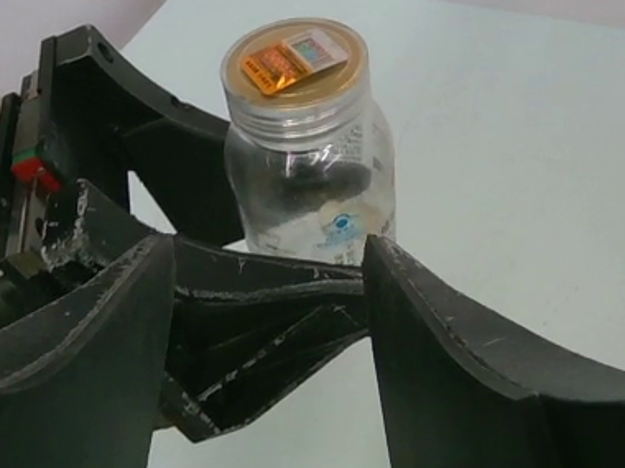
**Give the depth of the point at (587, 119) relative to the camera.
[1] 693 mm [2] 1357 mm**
[1] 693 mm

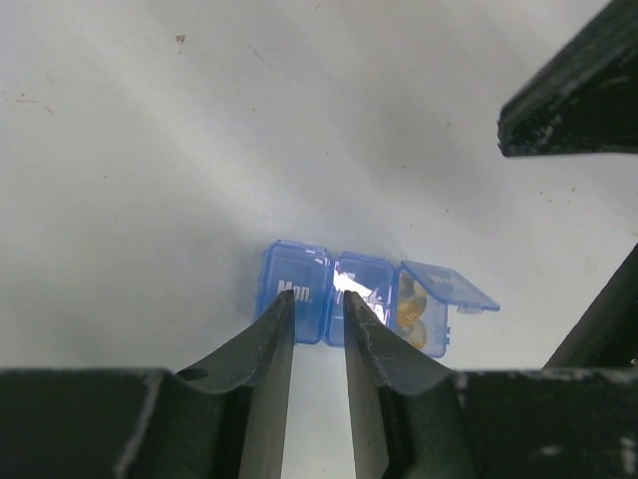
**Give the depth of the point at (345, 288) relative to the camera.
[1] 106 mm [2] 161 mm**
[2] 161 mm

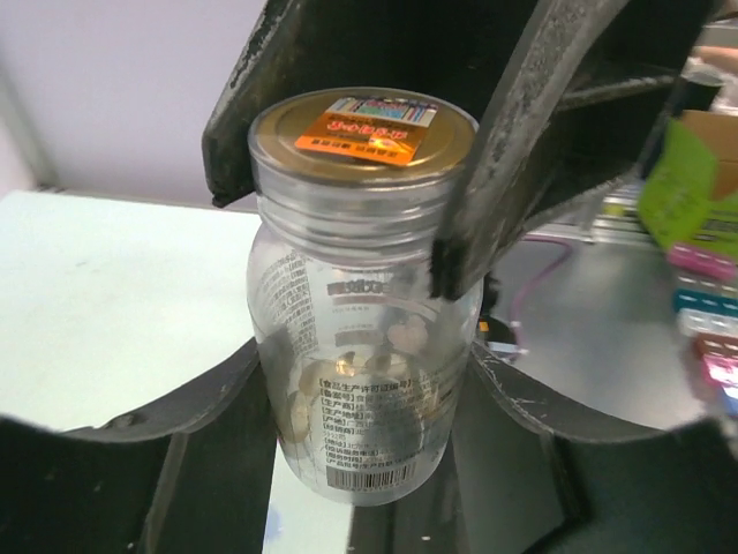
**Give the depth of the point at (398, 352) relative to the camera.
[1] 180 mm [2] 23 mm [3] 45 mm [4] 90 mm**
[4] 90 mm

